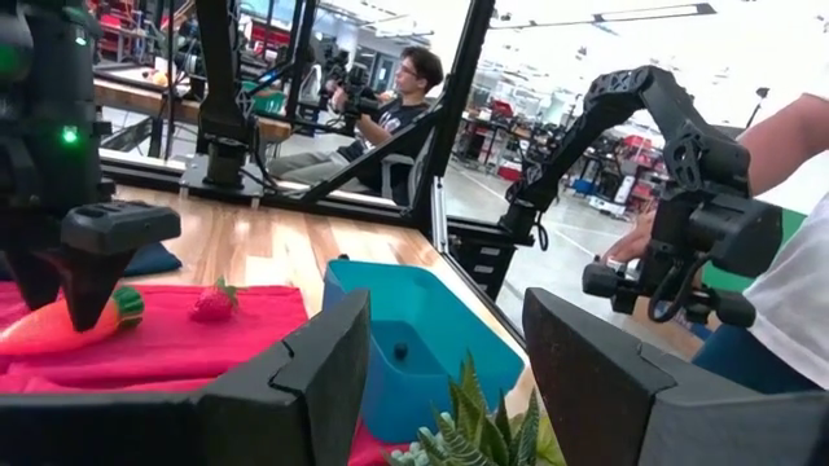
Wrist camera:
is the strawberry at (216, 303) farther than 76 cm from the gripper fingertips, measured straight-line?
no
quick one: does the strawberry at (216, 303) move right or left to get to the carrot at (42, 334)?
left
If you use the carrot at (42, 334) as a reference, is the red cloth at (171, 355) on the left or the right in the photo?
right
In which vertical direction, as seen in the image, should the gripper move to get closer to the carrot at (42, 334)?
down
